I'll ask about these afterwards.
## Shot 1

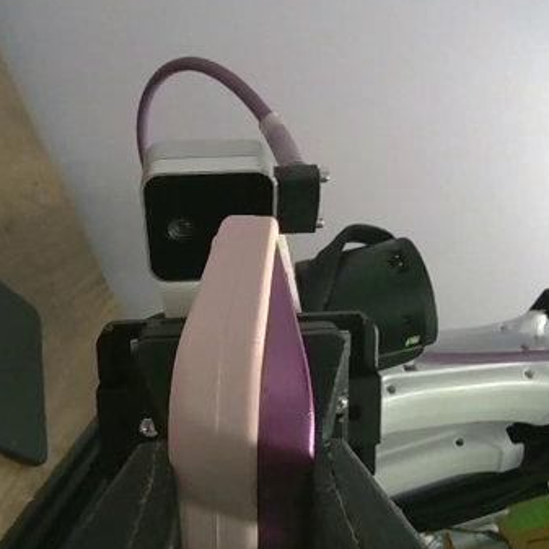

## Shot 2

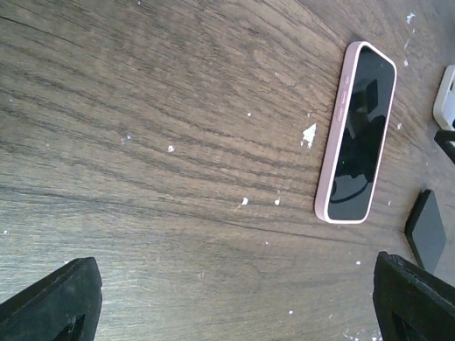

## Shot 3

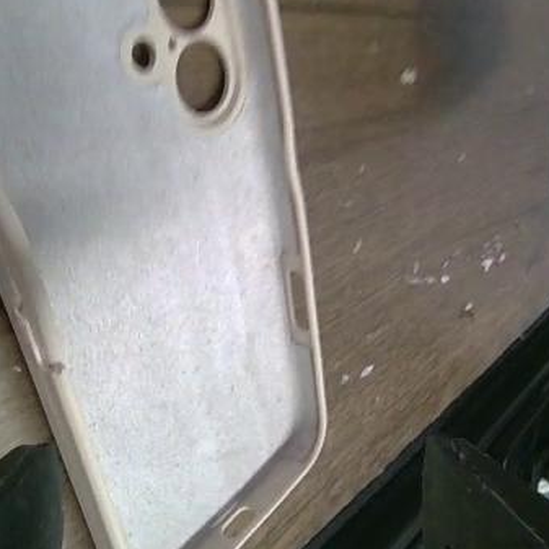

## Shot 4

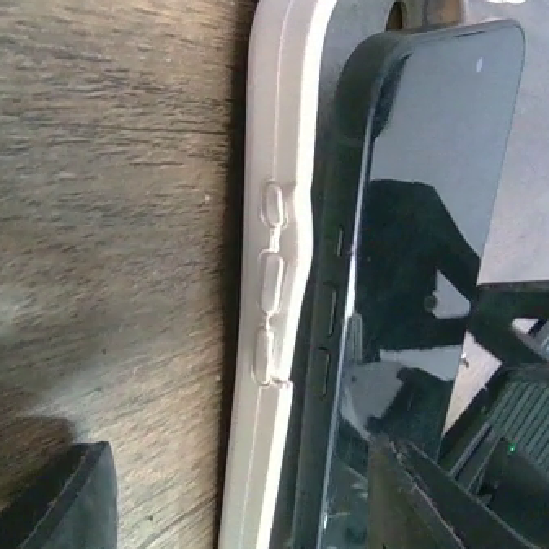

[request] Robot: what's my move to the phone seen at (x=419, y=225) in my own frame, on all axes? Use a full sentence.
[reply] Getting the fingertips onto the phone seen at (x=419, y=225) requires moving 0.037 m to the right, 0.020 m up and 0.051 m forward.
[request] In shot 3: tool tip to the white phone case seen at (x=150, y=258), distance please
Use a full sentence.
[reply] The white phone case seen at (x=150, y=258) sits 0.061 m from the gripper's fingertips.
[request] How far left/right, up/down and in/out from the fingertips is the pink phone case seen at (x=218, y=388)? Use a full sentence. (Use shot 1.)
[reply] Your fingertips get to the pink phone case seen at (x=218, y=388) if you move the hand 0.003 m to the left, 0.018 m up and 0.002 m back.
